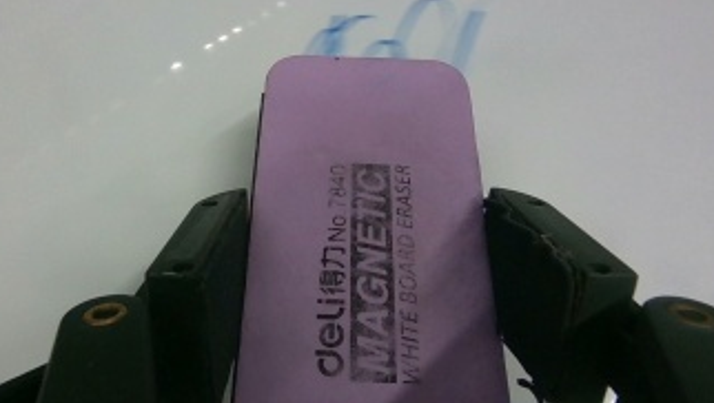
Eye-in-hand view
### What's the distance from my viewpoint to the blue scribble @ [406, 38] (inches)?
6.4 in

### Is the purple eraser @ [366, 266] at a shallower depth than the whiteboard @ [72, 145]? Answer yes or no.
Yes

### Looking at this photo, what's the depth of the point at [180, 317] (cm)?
6.6 cm

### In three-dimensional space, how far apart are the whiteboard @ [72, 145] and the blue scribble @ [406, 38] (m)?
0.110 m

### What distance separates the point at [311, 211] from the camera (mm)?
89 mm

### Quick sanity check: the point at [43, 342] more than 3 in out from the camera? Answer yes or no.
Yes

